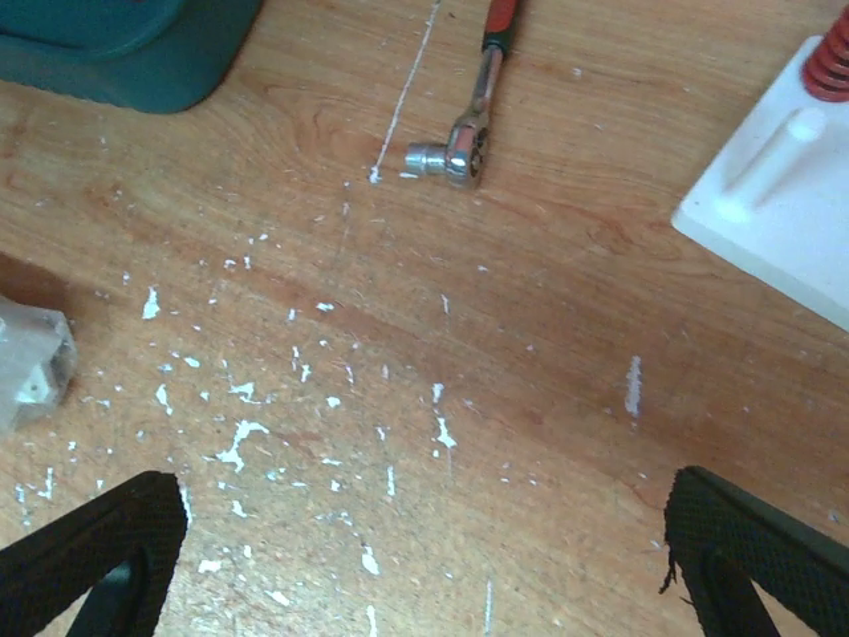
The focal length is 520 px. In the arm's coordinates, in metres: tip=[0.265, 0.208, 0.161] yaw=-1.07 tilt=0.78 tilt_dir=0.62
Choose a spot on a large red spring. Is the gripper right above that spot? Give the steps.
Large red spring: pixel (827, 67)
Where the gripper would land: (469, 483)
Error right in the picture ≈ 0.168 m
Error up in the picture ≈ 0.178 m
Picture right, in the arm's axes = (cos(yaw), sin(yaw)) = (cos(-1.07), sin(-1.07)) = (0.480, -0.877)
Picture up, in the arm's axes = (-sin(yaw), cos(yaw)) = (0.877, 0.480)
Move = error right × picture right + error up × picture up = 0.168 × (0.480, -0.877) + 0.178 × (0.877, 0.480) = (0.237, -0.062) m
Target = tip + move = (0.265, 0.208) + (0.237, -0.062) = (0.502, 0.146) m
Length of the move = √(0.237² + (-0.062)²) = 0.245 m
Lined up (within 0.02 m)? 0.245 ≥ 0.02, so no
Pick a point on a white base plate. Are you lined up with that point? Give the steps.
White base plate: pixel (791, 244)
Where the gripper would land: (469, 483)
Error right in the picture ≈ 0.147 m
Error up in the picture ≈ 0.101 m
Picture right, in the arm's axes = (cos(yaw), sin(yaw)) = (cos(-1.07), sin(-1.07)) = (0.480, -0.877)
Picture up, in the arm's axes = (-sin(yaw), cos(yaw)) = (0.877, 0.480)
Move = error right × picture right + error up × picture up = 0.147 × (0.480, -0.877) + 0.101 × (0.877, 0.480) = (0.159, -0.080) m
Target = tip + move = (0.265, 0.208) + (0.159, -0.080) = (0.424, 0.128) m
Length of the move = √(0.159² + (-0.080)²) = 0.178 m
Lined up (within 0.02 m)? 0.178 ≥ 0.02, so no
